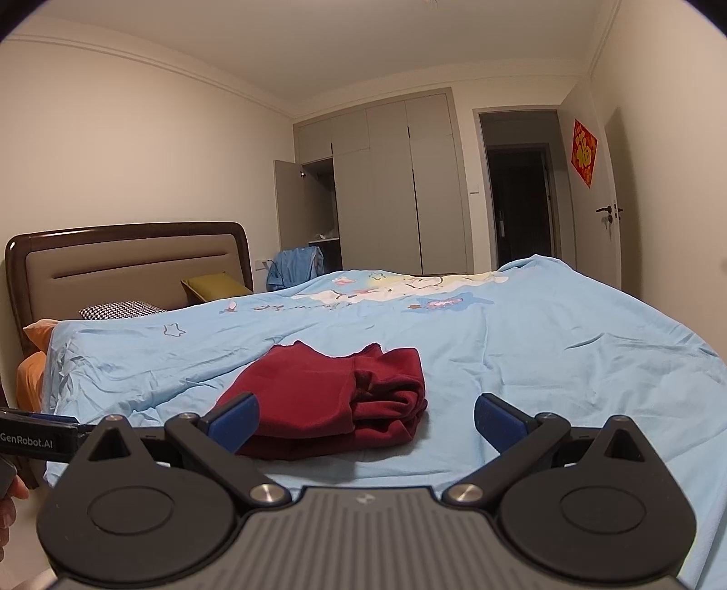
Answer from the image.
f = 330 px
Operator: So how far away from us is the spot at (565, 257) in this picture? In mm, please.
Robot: 3669
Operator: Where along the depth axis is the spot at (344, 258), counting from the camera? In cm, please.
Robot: 346.1
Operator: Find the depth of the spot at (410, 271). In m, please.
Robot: 3.229
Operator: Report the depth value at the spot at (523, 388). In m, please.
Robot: 0.404
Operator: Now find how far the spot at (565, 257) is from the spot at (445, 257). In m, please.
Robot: 1.852
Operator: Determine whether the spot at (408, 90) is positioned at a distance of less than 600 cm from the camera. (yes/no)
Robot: yes
